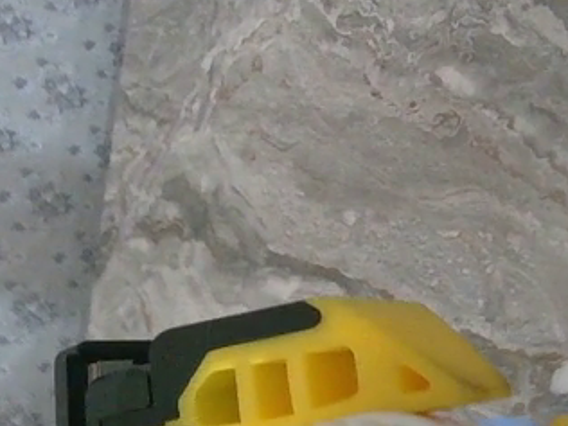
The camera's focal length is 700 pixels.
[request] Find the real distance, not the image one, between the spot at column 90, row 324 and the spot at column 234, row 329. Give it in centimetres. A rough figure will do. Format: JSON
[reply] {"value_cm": 62}
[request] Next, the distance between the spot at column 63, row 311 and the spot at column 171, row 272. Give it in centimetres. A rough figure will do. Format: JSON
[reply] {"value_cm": 22}
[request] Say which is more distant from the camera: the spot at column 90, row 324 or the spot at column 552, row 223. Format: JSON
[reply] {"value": "spot at column 90, row 324"}
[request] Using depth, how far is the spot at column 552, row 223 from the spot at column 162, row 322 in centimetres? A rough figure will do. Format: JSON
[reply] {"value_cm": 38}
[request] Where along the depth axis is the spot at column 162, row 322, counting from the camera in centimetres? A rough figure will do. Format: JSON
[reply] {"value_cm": 63}
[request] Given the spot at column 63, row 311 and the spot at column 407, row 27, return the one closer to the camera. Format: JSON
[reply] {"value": "spot at column 407, row 27"}
